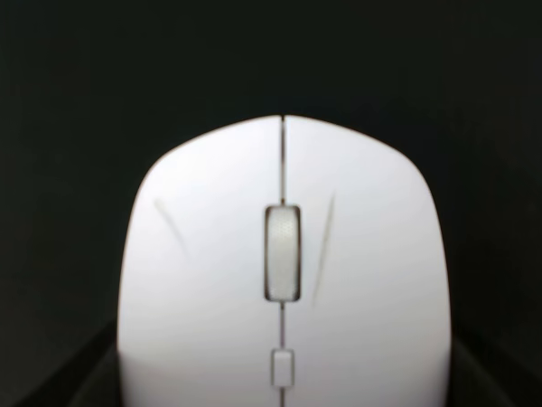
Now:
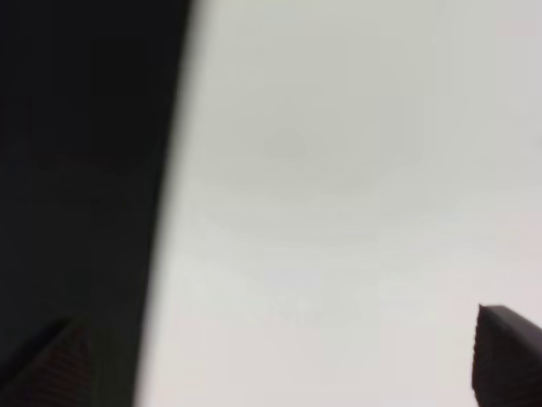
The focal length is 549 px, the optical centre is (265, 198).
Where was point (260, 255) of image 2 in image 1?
out of view
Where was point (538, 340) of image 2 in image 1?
on the gripper
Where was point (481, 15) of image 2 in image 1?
out of view
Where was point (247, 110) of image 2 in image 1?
out of view
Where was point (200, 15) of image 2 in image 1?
out of view
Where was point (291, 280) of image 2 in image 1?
out of view
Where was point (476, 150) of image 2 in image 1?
out of view
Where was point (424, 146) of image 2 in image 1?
out of view
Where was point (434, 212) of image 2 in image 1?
out of view
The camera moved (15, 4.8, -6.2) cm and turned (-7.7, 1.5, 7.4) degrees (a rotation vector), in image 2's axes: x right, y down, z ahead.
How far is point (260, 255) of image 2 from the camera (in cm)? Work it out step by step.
Match in image 1: out of view, so can't triangulate
Depth: about 23.0 cm
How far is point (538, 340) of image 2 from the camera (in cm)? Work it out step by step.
Match in image 1: it moves with the camera, so can't triangulate
Depth: about 10.8 cm
